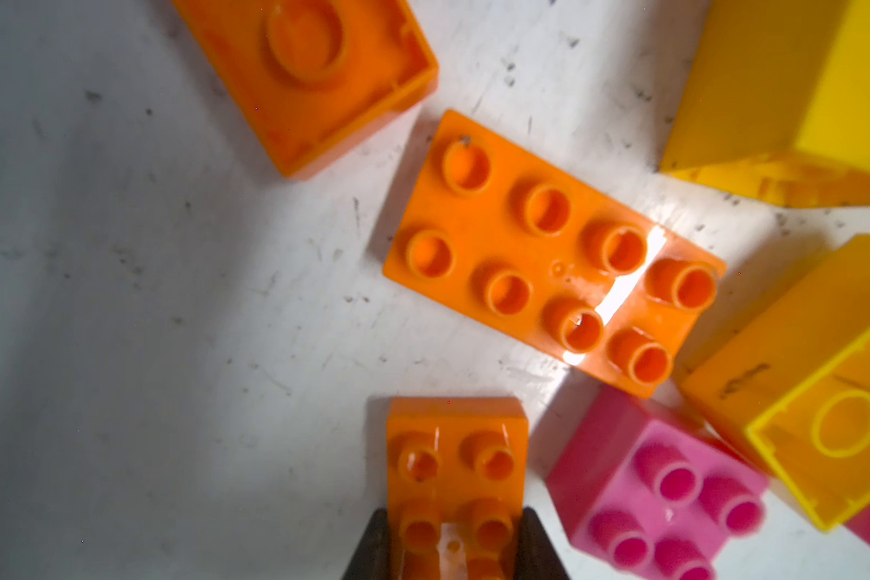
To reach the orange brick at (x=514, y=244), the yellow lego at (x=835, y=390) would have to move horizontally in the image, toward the left.
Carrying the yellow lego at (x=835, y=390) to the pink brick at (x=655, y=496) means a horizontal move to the left in the frame.
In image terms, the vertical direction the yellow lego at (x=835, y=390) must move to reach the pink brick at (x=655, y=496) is down.
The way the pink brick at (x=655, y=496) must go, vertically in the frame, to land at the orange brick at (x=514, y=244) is up.
